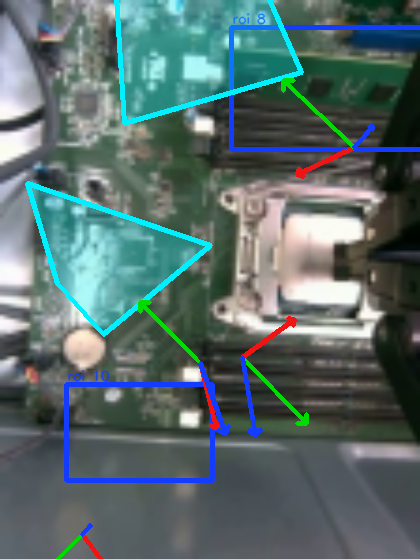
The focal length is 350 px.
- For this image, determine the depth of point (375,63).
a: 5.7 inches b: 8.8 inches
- a
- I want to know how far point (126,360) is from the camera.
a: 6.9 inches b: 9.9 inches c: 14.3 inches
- a
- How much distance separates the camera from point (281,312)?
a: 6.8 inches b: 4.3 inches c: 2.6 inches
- a
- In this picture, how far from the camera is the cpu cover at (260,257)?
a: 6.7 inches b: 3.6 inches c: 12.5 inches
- a
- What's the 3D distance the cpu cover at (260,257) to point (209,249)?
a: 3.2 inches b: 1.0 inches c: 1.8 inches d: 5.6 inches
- b
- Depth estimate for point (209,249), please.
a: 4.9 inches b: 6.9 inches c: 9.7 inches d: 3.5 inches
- b
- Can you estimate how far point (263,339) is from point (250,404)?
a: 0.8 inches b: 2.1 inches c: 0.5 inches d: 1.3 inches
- d
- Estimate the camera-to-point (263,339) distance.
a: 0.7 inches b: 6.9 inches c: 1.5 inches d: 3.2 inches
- b
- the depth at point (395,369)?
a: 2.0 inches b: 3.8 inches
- b
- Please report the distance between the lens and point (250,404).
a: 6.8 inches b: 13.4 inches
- a
